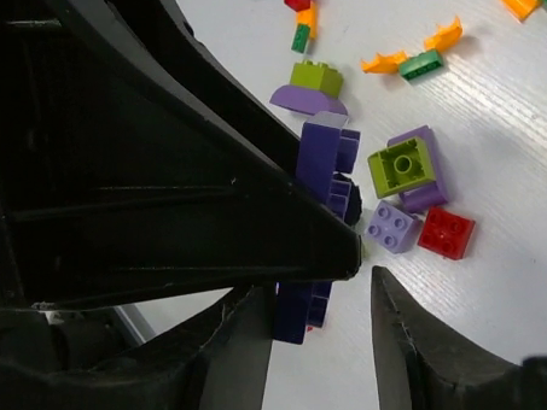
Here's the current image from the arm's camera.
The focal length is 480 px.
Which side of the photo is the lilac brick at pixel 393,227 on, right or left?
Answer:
right
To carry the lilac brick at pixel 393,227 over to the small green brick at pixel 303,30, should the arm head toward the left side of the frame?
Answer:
yes
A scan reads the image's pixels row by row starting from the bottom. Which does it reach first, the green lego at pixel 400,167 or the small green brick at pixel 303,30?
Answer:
the green lego
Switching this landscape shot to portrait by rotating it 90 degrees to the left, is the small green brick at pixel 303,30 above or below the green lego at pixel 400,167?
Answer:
below
